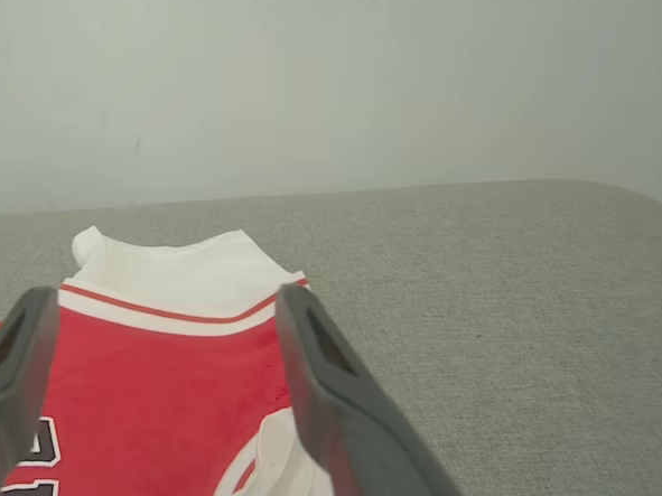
nearer the camera, the spot at (578,208) or the spot at (324,104):
The spot at (578,208)
the spot at (492,153) or the spot at (149,99) in front:
The spot at (149,99)
the spot at (397,57) or the spot at (588,202) nearer camera:
The spot at (588,202)
camera-to-spot at (168,170) distance:
59.9 cm
